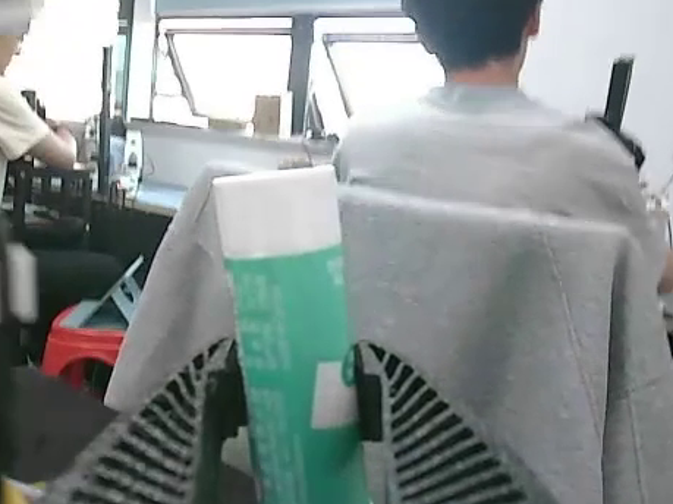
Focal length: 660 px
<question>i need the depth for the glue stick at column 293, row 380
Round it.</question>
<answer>5 inches.</answer>
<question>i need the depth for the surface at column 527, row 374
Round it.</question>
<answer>20 inches.</answer>
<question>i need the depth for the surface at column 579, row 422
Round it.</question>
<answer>20 inches.</answer>
